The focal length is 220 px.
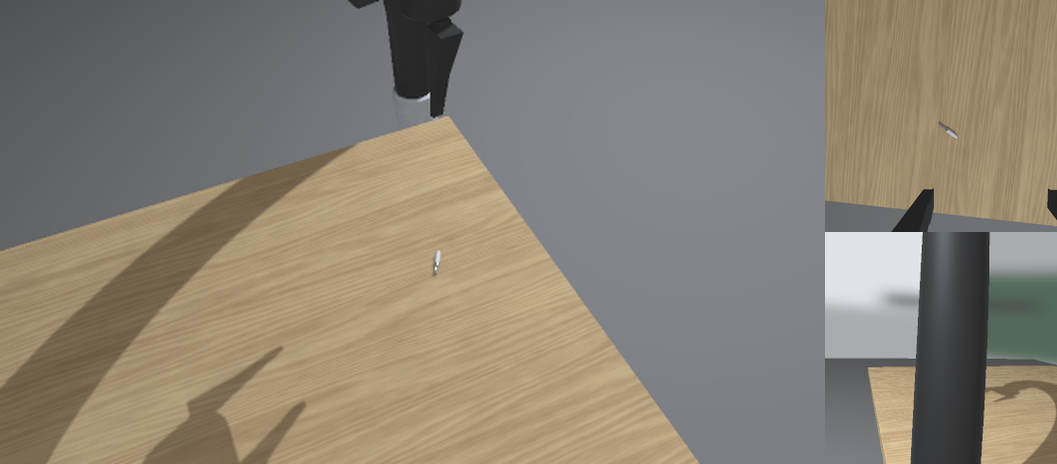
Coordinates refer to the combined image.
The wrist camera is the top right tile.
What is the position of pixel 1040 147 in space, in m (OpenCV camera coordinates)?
(0.183, 0.057, 0.383)

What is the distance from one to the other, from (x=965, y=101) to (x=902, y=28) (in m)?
0.170

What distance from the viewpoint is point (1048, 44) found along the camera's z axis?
371 mm

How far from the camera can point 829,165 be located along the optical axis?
0.409 meters

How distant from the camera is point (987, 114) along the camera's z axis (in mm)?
385

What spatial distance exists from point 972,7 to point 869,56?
201 millimetres

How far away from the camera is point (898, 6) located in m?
0.384

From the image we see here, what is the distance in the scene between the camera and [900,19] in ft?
1.263

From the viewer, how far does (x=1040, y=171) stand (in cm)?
38.6

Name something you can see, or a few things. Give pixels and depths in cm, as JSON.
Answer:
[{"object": "plug", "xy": [949, 131], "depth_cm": 38.4}]

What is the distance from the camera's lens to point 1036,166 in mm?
386

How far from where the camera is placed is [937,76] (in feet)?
1.269

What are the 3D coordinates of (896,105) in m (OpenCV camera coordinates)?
(-0.078, -0.019, 0.395)
